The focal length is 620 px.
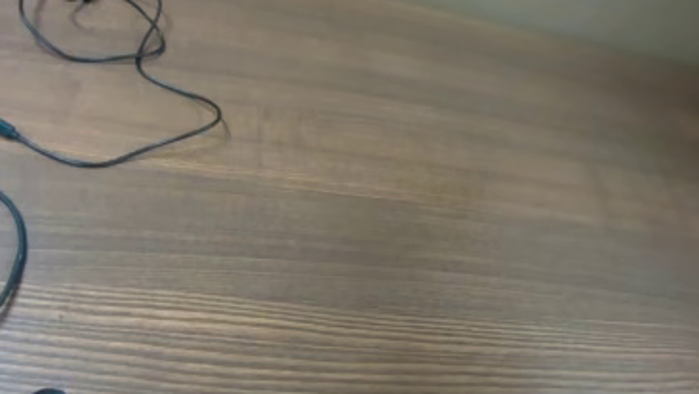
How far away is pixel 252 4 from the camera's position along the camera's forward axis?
2.388 feet

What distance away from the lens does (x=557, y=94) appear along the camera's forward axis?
2.557 feet

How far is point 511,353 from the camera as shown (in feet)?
1.570

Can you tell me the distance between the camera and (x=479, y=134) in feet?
2.205

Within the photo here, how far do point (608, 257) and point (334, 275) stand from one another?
28.3 cm

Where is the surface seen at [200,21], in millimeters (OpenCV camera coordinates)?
(-159, -189, 676)

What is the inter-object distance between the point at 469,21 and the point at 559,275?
0.431 meters

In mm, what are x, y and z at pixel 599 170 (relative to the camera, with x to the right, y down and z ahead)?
(283, -30, 686)

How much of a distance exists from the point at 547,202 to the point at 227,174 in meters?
0.319

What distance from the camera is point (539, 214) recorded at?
60.7cm

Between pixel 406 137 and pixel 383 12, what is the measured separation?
24.5 centimetres

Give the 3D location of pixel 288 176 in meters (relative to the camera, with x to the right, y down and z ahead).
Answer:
(-0.053, -0.018, 0.550)

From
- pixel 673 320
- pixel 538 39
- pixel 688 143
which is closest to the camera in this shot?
pixel 673 320

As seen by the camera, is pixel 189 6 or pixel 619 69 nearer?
pixel 189 6

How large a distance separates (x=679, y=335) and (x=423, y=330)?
0.252m

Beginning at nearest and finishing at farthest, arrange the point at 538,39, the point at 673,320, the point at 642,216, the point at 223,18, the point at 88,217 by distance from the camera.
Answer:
the point at 88,217
the point at 673,320
the point at 642,216
the point at 223,18
the point at 538,39

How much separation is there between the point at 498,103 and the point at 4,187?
513mm

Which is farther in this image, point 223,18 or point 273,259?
point 223,18

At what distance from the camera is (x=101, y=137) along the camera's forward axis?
0.522m

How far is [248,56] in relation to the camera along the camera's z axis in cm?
65.6

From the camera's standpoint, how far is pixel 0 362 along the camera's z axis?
1.236ft

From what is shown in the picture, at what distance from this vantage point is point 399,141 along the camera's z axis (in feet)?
2.047

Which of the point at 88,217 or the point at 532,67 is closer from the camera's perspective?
the point at 88,217
